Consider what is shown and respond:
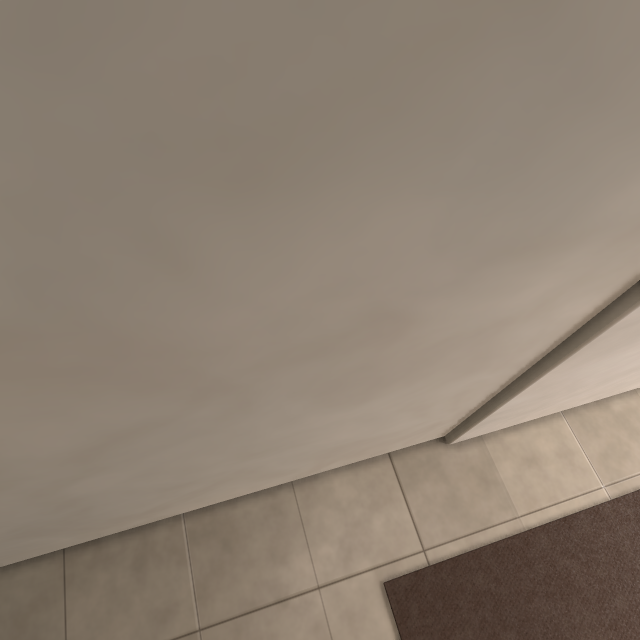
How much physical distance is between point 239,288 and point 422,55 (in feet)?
0.96

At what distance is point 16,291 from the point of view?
0.41m

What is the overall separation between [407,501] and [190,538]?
33.09 inches

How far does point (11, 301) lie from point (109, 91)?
0.801 ft

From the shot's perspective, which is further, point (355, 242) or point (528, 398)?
point (528, 398)

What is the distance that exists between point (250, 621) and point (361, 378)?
1.15 meters

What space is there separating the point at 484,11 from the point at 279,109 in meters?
0.16

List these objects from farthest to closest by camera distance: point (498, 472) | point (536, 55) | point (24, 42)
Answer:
point (498, 472) > point (536, 55) > point (24, 42)

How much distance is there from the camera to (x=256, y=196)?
39.2 centimetres

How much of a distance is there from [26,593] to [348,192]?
1.83 m

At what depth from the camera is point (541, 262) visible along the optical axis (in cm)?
68.3

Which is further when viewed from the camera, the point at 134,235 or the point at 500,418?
the point at 500,418

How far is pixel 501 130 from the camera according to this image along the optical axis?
1.347 feet

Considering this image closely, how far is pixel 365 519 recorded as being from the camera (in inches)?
67.69

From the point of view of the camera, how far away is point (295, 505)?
5.648 feet

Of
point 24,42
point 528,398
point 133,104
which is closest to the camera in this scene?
point 24,42

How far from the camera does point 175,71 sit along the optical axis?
0.920 feet

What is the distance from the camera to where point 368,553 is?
5.453 ft

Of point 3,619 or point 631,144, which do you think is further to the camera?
point 3,619

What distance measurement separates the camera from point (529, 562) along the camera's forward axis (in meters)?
1.68

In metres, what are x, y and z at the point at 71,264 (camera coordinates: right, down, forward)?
(-0.223, -0.050, 0.398)

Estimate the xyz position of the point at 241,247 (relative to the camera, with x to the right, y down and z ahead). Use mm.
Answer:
(-79, -73, 446)

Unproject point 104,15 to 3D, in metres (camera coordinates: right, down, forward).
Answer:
(-0.119, -0.168, 0.244)
